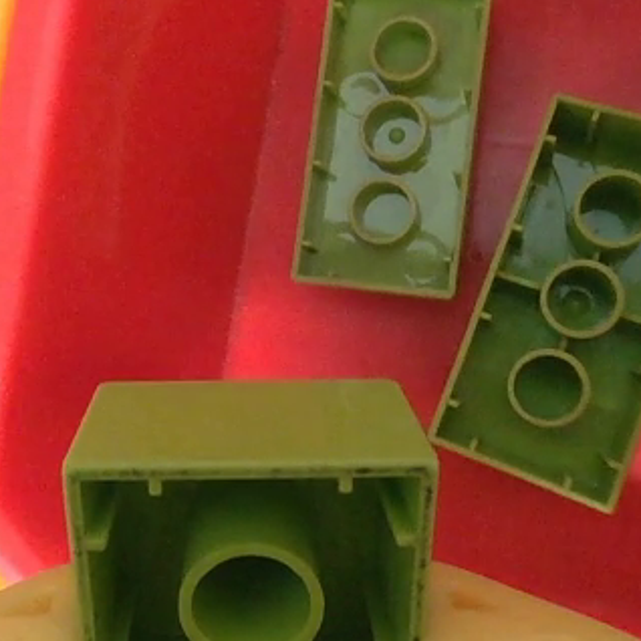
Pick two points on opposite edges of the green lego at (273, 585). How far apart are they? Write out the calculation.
Physical span ≈ 2.9 cm
Edges: (79, 585), (420, 585)
Span in the image = 420 - 79 = 341 px
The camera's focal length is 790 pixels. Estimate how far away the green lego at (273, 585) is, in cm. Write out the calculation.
Depth = focal length × physical span / span in the image = 790 × 2.9 / 341 = 6.7 cm
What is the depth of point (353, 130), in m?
0.157
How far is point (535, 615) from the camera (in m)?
0.075
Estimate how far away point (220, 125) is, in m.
0.153
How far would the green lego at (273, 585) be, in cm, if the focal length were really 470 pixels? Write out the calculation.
Depth = focal length × physical span / span in the image = 470 × 2.9 / 341 = 4.0 cm
